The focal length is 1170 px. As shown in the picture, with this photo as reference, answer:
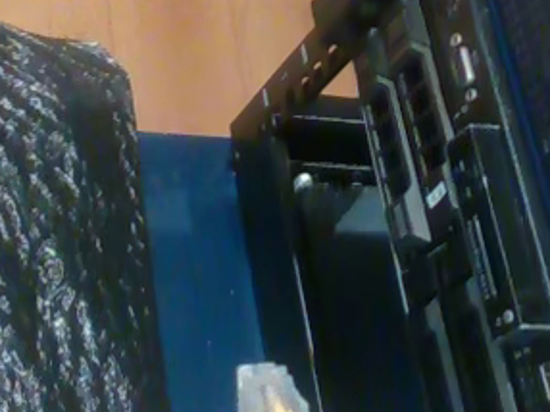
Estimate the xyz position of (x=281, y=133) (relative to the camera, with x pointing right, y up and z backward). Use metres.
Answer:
(0.004, 0.039, -0.638)

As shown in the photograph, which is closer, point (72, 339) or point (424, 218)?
point (424, 218)

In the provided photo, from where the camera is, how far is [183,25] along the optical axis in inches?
70.73

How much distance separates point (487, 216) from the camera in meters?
0.435

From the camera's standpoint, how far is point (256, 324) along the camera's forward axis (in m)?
0.623

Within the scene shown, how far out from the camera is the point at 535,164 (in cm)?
43.8

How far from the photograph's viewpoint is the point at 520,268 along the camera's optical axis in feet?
1.391

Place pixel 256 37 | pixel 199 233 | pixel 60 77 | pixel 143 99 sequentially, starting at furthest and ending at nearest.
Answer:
pixel 256 37 > pixel 143 99 > pixel 199 233 > pixel 60 77

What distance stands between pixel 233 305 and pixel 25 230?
0.137 m

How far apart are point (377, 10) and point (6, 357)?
21.8cm

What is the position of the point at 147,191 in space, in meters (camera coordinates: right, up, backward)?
(-0.068, 0.008, -0.625)

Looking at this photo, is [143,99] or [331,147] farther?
[143,99]

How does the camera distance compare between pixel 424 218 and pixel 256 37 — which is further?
pixel 256 37

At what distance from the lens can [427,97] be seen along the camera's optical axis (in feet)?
1.579

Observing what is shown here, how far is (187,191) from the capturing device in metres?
0.638

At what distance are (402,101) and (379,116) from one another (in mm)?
19

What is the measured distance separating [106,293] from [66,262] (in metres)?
0.023

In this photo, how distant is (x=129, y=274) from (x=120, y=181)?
0.046 m

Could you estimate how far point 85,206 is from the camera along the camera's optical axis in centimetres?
54.6

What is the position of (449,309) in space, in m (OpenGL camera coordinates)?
(0.069, -0.041, -0.459)

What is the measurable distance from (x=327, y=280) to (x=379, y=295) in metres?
0.036

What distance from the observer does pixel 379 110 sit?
0.513 metres

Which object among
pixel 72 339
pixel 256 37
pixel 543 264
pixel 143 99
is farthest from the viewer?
pixel 256 37
